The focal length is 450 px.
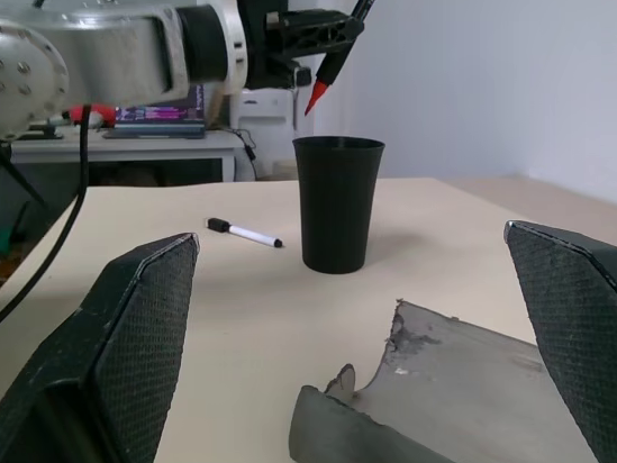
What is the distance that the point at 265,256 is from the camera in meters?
0.437

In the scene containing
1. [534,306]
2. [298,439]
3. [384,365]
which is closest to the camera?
[534,306]

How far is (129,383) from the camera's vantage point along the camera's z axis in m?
0.066

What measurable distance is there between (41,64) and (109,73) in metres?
0.033

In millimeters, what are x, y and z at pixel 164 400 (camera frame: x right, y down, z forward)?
(-25, 30, 79)

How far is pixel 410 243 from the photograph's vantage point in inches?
18.83

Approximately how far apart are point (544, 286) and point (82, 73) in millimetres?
248

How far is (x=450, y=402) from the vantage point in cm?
24.4

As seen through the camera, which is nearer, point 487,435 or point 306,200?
point 487,435

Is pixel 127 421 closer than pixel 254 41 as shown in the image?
Yes

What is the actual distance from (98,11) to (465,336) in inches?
10.64

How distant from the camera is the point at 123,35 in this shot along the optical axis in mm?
236

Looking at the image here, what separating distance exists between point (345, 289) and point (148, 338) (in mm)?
314

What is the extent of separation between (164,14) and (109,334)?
236 millimetres

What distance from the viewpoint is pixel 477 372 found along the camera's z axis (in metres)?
0.245

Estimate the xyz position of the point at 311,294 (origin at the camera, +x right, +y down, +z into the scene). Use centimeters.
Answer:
(0.3, 5.2, 36.7)

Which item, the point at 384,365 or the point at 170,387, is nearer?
the point at 170,387

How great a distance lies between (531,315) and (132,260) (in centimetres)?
8.1

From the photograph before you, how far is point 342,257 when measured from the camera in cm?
39.7

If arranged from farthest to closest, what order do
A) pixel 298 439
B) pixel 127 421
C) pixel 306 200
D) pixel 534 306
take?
pixel 306 200, pixel 298 439, pixel 534 306, pixel 127 421

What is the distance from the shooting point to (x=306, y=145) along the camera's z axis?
1.177ft

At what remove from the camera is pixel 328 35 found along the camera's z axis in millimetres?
293

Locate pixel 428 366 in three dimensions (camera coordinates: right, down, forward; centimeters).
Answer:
(6.9, 7.7, 25.6)
